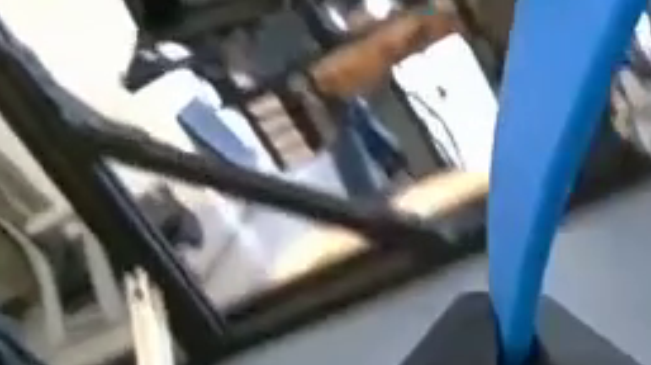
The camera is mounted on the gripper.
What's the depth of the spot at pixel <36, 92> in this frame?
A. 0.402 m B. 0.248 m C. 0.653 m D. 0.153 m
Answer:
C.
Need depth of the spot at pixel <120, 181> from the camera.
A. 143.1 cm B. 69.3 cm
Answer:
B.
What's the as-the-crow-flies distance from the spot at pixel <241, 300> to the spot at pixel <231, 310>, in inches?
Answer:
0.8 in
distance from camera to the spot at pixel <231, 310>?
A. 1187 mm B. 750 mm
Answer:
B.
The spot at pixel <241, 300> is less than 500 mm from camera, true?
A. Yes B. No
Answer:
B.
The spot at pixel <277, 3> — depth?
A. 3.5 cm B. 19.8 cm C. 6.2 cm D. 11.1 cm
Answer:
B.
